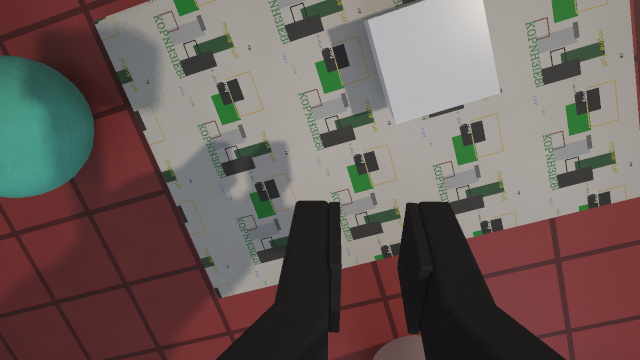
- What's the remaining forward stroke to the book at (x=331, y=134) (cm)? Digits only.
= 11
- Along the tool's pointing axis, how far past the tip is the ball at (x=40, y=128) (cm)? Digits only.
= 9
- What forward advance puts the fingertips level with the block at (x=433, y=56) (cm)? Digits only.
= 9
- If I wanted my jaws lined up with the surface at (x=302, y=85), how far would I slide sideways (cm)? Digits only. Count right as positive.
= -2
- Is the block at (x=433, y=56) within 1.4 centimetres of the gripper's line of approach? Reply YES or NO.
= NO
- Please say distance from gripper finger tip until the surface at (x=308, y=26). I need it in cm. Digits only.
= 13
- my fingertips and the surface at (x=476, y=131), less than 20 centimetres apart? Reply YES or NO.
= YES
